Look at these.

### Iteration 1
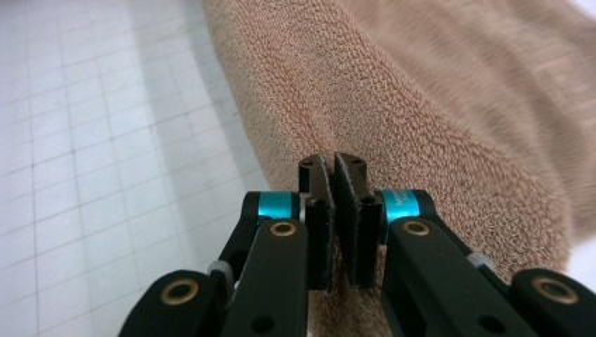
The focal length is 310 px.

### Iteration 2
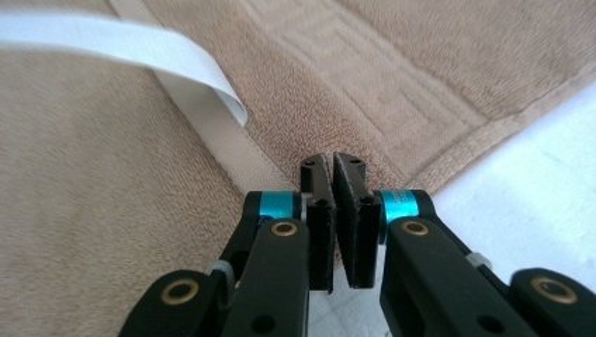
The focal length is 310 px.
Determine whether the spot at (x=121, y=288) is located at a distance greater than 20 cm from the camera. No
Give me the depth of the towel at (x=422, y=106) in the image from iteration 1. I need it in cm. The camera is 16.0 cm from the towel at (x=422, y=106) in the image from iteration 1.
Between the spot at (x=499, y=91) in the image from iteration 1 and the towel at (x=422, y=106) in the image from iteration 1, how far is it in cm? About 7.5 cm.
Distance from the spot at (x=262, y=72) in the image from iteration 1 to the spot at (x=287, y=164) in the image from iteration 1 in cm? Approximately 5.8 cm.
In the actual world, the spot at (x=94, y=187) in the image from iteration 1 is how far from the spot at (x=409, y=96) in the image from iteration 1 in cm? Roughly 18.4 cm.
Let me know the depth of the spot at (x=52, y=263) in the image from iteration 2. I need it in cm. About 12.2 cm from the camera.
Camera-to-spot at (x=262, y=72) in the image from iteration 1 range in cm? The camera is 16.9 cm from the spot at (x=262, y=72) in the image from iteration 1.
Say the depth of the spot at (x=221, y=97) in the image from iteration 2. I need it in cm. The camera is 14.9 cm from the spot at (x=221, y=97) in the image from iteration 2.
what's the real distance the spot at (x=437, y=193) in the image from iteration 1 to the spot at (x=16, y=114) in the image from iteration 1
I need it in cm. Just about 26.4 cm.
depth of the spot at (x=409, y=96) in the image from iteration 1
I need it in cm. 16.1 cm.
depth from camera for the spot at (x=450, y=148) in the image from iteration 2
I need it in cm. 12.7 cm.
